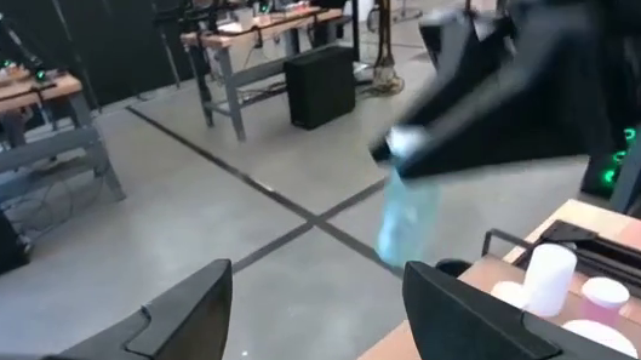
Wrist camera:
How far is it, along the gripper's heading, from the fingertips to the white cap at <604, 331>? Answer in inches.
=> 4.1 in.
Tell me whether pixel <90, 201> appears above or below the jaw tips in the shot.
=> Above.
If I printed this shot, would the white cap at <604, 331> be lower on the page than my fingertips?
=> Yes.
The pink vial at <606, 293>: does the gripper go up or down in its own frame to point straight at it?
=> Down.
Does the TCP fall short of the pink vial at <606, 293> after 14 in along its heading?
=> No.
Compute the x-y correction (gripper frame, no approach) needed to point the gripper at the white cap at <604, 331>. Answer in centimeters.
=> 18.3 cm right, 9.6 cm down.
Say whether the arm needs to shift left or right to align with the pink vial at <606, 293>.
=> Right.
